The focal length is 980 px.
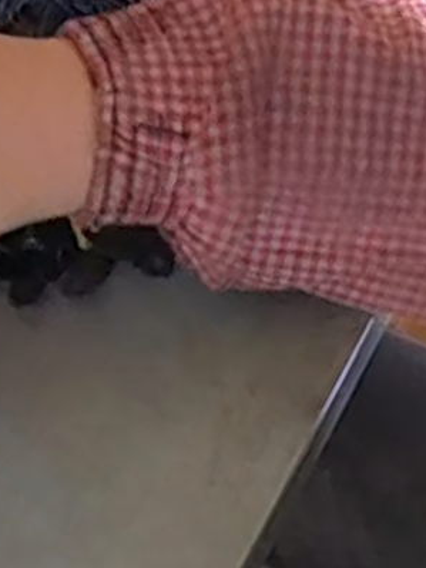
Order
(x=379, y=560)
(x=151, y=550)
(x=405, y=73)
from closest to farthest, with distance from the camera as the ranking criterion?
(x=405, y=73) < (x=151, y=550) < (x=379, y=560)

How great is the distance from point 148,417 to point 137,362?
18 mm

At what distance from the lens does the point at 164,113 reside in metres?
0.254

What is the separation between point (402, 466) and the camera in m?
0.496

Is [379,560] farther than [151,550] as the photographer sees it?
Yes

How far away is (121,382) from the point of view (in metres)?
0.312

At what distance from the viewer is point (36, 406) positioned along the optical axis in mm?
311

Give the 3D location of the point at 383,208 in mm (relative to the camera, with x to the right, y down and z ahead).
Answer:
(48, -21, 274)

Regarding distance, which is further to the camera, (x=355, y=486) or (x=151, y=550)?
(x=355, y=486)

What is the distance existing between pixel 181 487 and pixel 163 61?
0.406 feet

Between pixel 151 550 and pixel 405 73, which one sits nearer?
pixel 405 73

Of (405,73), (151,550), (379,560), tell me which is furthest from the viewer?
(379,560)

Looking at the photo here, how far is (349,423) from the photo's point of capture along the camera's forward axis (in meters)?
0.502

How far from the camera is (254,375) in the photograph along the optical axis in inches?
12.22

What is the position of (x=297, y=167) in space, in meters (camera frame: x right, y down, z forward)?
(0.023, -0.032, 0.266)

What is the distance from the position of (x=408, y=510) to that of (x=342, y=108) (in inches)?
11.17

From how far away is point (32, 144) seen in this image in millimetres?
247

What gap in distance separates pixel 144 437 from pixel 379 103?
0.402ft

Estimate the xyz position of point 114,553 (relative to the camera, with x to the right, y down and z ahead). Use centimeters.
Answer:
(-2.7, 7.4, 28.8)

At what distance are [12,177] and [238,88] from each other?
62 millimetres

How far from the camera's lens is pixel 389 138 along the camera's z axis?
269 millimetres

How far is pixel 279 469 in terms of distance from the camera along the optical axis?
0.296 metres
